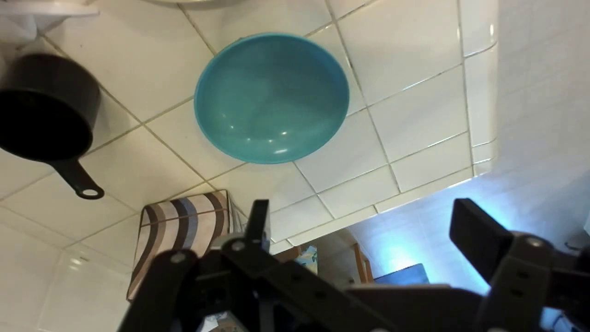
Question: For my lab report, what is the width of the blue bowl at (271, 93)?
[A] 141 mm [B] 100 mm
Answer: [A] 141 mm

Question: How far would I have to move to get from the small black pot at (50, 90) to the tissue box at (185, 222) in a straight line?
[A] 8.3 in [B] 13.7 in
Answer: [A] 8.3 in

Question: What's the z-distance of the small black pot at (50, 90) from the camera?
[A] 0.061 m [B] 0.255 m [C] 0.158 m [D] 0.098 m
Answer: [B] 0.255 m

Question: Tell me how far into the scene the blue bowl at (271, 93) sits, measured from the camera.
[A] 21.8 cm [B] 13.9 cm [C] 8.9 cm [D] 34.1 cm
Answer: [D] 34.1 cm

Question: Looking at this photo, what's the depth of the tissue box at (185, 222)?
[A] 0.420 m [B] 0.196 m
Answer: [A] 0.420 m

